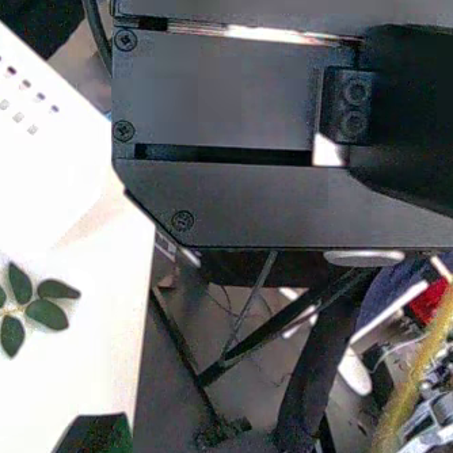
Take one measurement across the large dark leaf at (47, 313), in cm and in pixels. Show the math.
Actual size ≈ 4.6 cm
Edge pixels: (30, 305), (68, 324)
Apparent size = √((68 − 30)² + (324 − 305)²) = 42 px
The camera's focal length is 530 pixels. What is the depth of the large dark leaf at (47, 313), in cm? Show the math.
Distance from the camera = focal length × actual size ÷ apparent size = 530 × 4.6 ÷ 42 = 58.0 cm
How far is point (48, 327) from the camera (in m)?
0.564
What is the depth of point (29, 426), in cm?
46.3
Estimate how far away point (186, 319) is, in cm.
243.7
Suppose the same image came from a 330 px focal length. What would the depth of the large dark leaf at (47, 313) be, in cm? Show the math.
Distance from the camera = focal length × actual size ÷ apparent size = 330 × 4.6 ÷ 42 = 36.1 cm
